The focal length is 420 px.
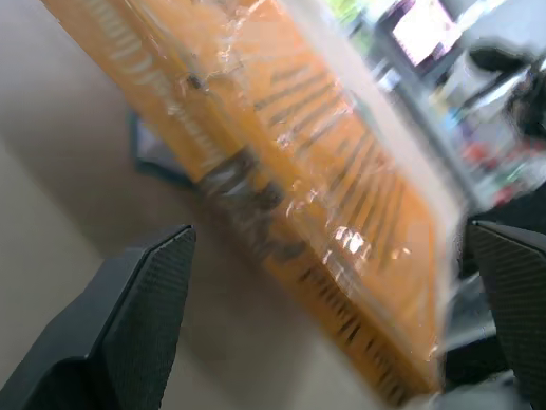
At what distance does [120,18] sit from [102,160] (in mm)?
55

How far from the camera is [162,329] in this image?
0.080m

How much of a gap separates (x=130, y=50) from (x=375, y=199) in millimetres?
118

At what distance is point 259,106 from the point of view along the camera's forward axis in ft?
0.451

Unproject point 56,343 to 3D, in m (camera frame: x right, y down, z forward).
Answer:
(-0.030, 0.019, 0.059)

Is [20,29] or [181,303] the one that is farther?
[20,29]

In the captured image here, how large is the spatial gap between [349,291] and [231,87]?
0.073 m

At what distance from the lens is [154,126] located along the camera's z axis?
0.120 metres

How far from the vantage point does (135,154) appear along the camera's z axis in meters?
0.168

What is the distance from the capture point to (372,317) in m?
0.129

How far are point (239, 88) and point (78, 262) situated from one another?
7.3 centimetres

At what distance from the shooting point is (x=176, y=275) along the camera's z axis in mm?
91

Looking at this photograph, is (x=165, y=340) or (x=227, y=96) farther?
(x=227, y=96)

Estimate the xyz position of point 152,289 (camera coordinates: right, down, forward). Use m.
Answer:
(-0.021, 0.015, 0.075)

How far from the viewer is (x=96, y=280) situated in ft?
0.230

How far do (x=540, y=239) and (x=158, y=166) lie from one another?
0.140 meters

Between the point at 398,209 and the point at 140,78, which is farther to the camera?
the point at 398,209

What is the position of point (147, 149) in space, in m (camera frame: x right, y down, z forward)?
(-0.052, -0.023, 0.175)

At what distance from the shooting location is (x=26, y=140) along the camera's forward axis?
5.32 inches

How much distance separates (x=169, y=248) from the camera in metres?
0.085

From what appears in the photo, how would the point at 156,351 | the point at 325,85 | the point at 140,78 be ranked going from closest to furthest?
the point at 156,351
the point at 140,78
the point at 325,85

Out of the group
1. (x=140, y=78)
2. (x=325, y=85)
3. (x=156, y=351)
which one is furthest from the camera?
(x=325, y=85)
